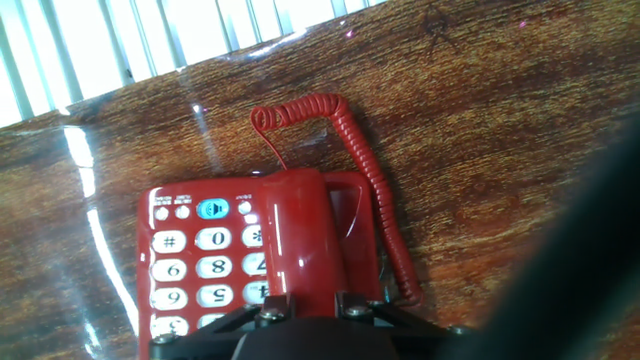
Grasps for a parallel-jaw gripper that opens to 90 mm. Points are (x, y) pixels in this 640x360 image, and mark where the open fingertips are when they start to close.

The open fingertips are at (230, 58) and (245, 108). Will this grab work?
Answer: No

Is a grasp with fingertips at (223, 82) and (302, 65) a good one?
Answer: No

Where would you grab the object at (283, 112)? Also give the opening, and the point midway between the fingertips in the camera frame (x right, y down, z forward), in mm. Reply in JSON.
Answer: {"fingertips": [[263, 89], [281, 145]], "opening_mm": 40, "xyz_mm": [-35, -40, 313]}

